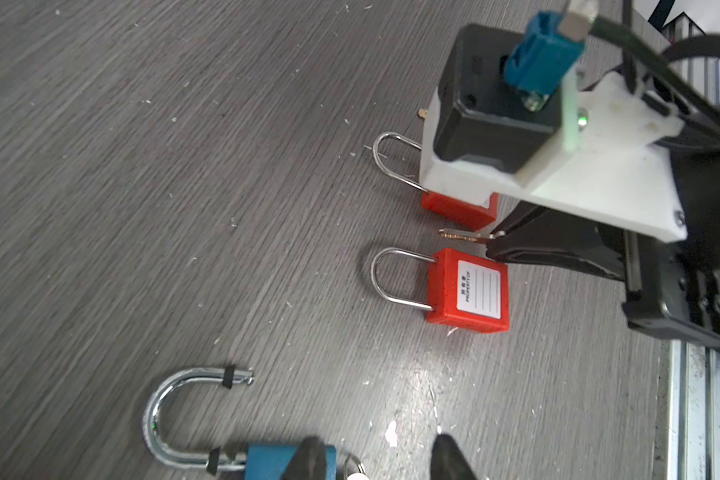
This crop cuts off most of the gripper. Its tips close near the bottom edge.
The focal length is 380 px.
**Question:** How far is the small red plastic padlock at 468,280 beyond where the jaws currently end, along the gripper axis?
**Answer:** 12.4 cm

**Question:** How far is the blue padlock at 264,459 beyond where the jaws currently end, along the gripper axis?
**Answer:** 4.2 cm

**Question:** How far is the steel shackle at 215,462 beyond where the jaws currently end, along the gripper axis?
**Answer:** 4.0 cm

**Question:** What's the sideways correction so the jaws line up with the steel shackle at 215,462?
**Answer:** 6.4 cm left

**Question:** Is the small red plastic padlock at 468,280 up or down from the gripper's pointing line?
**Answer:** down

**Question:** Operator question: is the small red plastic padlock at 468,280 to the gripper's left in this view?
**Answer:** no

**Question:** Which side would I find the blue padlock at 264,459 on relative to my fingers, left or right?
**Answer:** left

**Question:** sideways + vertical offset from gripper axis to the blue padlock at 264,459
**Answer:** 4.5 cm left and 5.8 cm down

